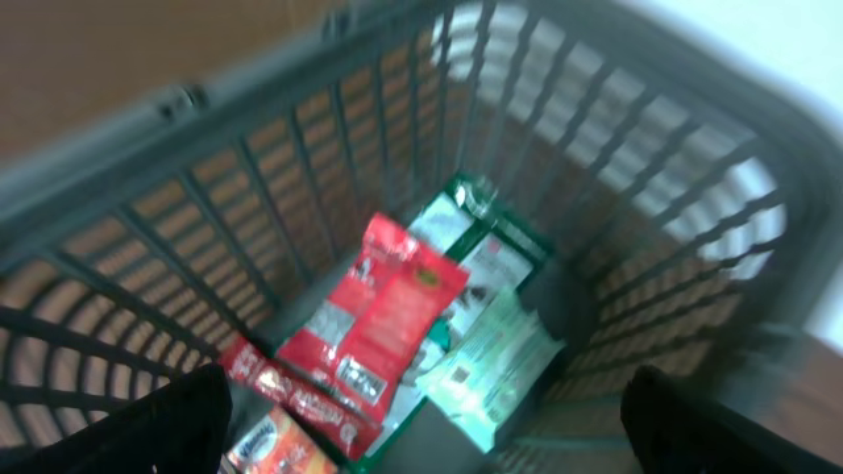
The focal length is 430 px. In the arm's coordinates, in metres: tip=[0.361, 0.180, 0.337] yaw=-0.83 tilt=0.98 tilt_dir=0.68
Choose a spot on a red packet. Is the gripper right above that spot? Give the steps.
Red packet: at (352, 348)
Going straight down, the gripper lands at: (389, 458)
Offset right in the image ≈ -0.036 m
Offset up in the image ≈ 0.085 m
Image right, in the arm's axes = (cos(yaw), sin(yaw)) = (cos(-0.83), sin(-0.83)) = (0.675, -0.738)
Image up, in the arm's axes = (-sin(yaw), cos(yaw)) = (0.738, 0.675)
Move = offset right × image right + offset up × image up = -0.036 × (0.675, -0.738) + 0.085 × (0.738, 0.675) = (0.038, 0.084) m
New position = tip + move = (0.361, 0.180) + (0.038, 0.084) = (0.399, 0.264) m
Distance to move = √(0.038² + 0.084²) = 0.092 m
Lined up (within 0.02 m)? 0.092 ≥ 0.02, so no
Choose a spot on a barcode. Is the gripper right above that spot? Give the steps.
Barcode: at (364, 382)
Going straight down, the gripper lands at: (389, 458)
Offset right in the image ≈ -0.025 m
Offset up in the image ≈ 0.058 m
Image right, in the arm's axes = (cos(yaw), sin(yaw)) = (cos(-0.83), sin(-0.83)) = (0.675, -0.738)
Image up, in the arm's axes = (-sin(yaw), cos(yaw)) = (0.738, 0.675)
Move = offset right × image right + offset up × image up = -0.025 × (0.675, -0.738) + 0.058 × (0.738, 0.675) = (0.026, 0.058) m
New position = tip + move = (0.361, 0.180) + (0.026, 0.058) = (0.387, 0.238) m
Distance to move = √(0.026² + 0.058²) = 0.064 m
Lined up (within 0.02 m)? 0.064 ≥ 0.02, so no
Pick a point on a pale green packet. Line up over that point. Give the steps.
Pale green packet: at (478, 382)
Going straight down, the gripper lands at: (389, 458)
Offset right in the image ≈ 0.076 m
Offset up in the image ≈ 0.061 m
Image right, in the arm's axes = (cos(yaw), sin(yaw)) = (cos(-0.83), sin(-0.83)) = (0.675, -0.738)
Image up, in the arm's axes = (-sin(yaw), cos(yaw)) = (0.738, 0.675)
Move = offset right × image right + offset up × image up = 0.076 × (0.675, -0.738) + 0.061 × (0.738, 0.675) = (0.096, -0.015) m
New position = tip + move = (0.361, 0.180) + (0.096, -0.015) = (0.457, 0.165) m
Distance to move = √(0.096² + (-0.015)²) = 0.097 m
Lined up to begin with (within 0.02 m)? 0.097 ≥ 0.02, so no
